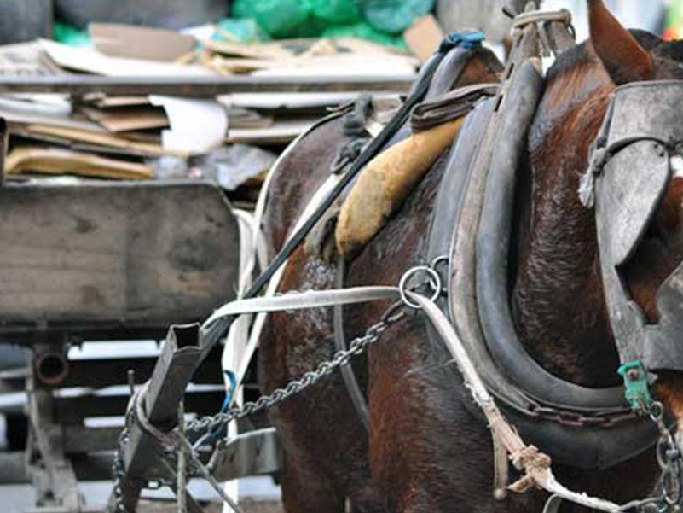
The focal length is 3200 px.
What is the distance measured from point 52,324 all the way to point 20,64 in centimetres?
133

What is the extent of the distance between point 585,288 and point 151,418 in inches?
77.0

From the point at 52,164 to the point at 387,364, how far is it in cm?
371

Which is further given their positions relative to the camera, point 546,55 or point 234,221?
point 234,221

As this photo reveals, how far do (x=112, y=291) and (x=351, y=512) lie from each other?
1297 millimetres

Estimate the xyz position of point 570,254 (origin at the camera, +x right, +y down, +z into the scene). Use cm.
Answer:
(40, 0, 562)

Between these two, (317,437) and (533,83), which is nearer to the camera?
(533,83)

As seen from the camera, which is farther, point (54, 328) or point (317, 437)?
point (54, 328)

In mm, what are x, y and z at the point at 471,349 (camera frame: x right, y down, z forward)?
(236, 168, 5785)

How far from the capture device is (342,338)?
691 centimetres

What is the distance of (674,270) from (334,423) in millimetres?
2571

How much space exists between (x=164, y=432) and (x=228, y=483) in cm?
107

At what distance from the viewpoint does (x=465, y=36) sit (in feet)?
24.4

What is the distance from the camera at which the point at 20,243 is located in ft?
30.8

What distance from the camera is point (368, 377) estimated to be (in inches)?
265

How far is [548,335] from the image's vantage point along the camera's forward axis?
226 inches

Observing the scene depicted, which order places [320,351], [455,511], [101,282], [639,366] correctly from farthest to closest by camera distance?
[101,282] > [320,351] > [455,511] > [639,366]

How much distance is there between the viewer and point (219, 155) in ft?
32.8

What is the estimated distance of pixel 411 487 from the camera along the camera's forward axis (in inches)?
241

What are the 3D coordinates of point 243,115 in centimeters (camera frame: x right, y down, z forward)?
(-32, -45, 1034)

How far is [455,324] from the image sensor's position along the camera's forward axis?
5856mm

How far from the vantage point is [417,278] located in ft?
20.1

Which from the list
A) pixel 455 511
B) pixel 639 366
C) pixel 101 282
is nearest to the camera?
pixel 639 366
